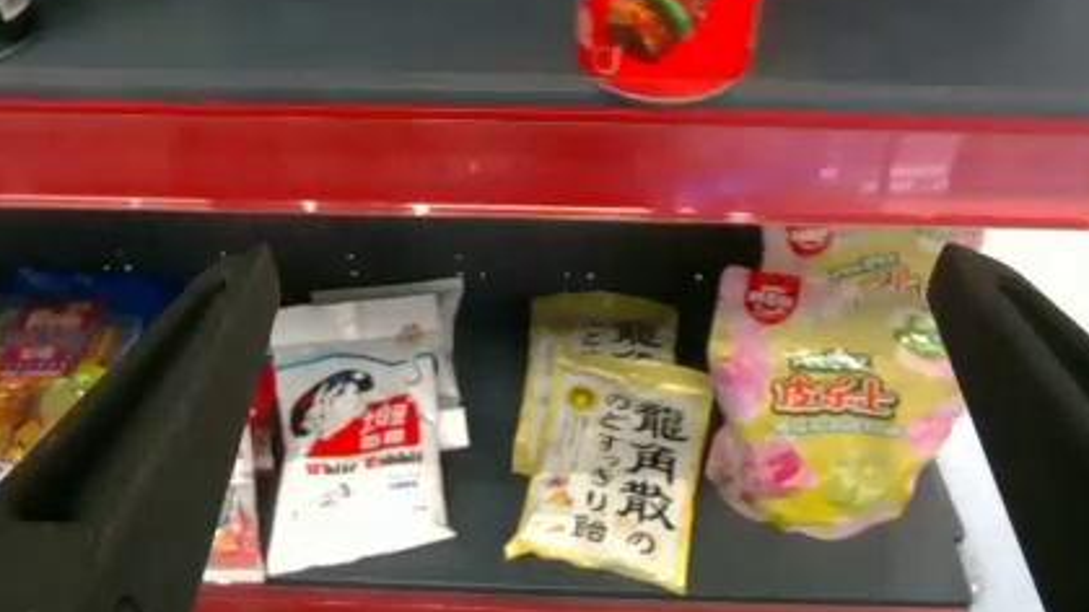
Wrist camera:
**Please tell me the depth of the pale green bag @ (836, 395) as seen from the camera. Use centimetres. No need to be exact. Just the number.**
56

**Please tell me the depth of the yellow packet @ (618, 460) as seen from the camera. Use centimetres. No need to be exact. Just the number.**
64

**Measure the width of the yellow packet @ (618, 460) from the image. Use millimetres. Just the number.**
116

